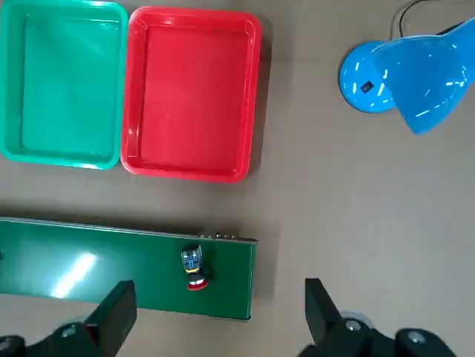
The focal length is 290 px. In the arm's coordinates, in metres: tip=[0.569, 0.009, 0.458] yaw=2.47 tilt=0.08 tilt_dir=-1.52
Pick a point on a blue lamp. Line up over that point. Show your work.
Blue lamp: at (418, 74)
Going straight down, the gripper lands at: (247, 194)
Gap right in the image ≈ 0.180 m
Gap up in the image ≈ 0.151 m
Image right, in the arm's axes = (cos(yaw), sin(yaw)) = (cos(2.47), sin(2.47)) = (-0.783, 0.622)
Image up, in the arm's axes = (-sin(yaw), cos(yaw)) = (-0.622, -0.783)
Move = gap right × image right + gap up × image up = 0.180 × (-0.783, 0.622) + 0.151 × (-0.622, -0.783) = (-0.235, -0.006) m
New position = tip + move = (0.569, 0.009) + (-0.235, -0.006) = (0.334, 0.003) m
Distance to move = √((-0.235)² + (-0.006)²) = 0.235 m
Lined up already (within 0.02 m)? 0.235 ≥ 0.02, so no
